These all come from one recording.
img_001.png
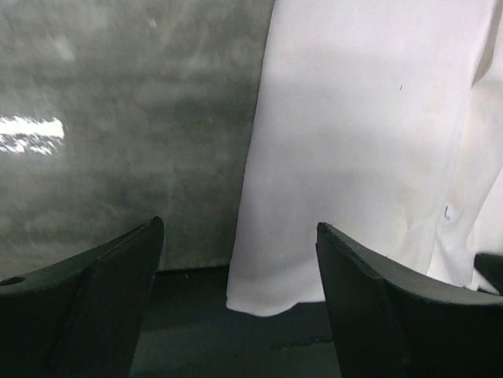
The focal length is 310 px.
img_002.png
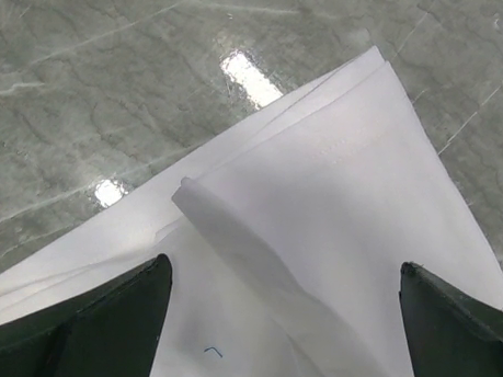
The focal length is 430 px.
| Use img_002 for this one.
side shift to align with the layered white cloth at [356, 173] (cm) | 2.8 to the right |
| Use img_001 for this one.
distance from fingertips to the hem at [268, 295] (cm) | 6.0 |
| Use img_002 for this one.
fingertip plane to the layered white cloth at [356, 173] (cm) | 4.7 |
